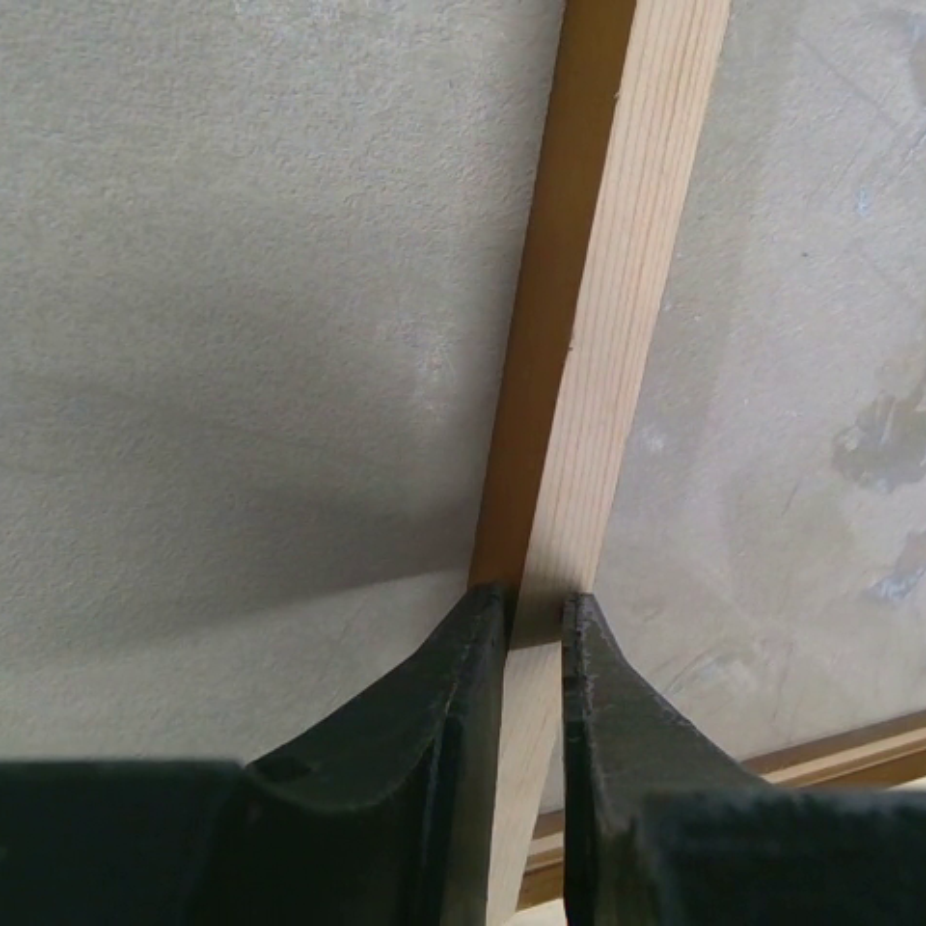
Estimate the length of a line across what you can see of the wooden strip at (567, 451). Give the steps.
Physical size ≈ 2.2 cm
Edges: (495, 434), (619, 463)
Size in the image = √((619 - 495)² + (463 - 434)²) = 127 px
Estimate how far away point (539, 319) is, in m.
0.133
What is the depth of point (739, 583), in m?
0.199
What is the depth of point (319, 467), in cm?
13.6
